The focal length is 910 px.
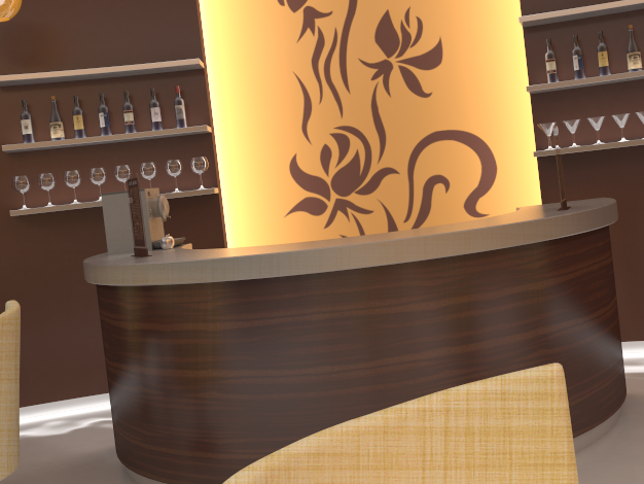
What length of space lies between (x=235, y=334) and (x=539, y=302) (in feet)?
4.38

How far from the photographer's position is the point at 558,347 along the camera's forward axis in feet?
13.3

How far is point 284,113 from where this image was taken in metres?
7.04

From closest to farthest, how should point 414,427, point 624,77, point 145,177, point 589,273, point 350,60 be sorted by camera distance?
point 414,427
point 589,273
point 624,77
point 145,177
point 350,60

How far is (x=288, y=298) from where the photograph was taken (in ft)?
12.5

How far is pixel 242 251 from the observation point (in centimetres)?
406

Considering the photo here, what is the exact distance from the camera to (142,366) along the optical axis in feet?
14.0

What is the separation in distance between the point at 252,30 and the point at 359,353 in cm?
392

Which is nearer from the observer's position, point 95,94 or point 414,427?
point 414,427

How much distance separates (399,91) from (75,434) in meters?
3.32

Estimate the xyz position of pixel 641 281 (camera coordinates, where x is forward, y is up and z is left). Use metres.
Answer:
(5.87, -0.26, -2.08)

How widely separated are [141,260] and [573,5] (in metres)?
3.34

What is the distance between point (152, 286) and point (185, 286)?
21cm

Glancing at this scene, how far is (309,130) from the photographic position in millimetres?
7021

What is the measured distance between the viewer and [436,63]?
22.4 feet

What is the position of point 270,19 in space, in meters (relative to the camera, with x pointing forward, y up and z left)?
(7.00, 1.72, 0.40)

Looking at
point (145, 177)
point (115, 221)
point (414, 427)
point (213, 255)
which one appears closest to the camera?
point (414, 427)

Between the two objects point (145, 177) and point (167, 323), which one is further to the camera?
point (145, 177)

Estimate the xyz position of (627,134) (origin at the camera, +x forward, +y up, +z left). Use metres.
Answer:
(5.80, 0.70, -1.98)

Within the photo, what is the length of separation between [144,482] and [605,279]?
2.44 meters

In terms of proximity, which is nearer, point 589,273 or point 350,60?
point 589,273

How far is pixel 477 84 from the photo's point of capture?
6.78m

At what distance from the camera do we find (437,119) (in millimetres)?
6847
